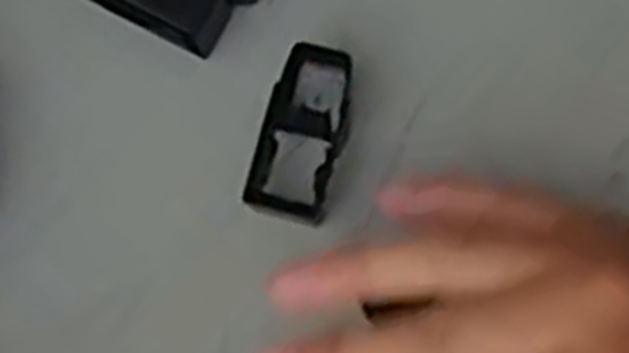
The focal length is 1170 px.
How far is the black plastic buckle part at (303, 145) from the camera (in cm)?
34.2
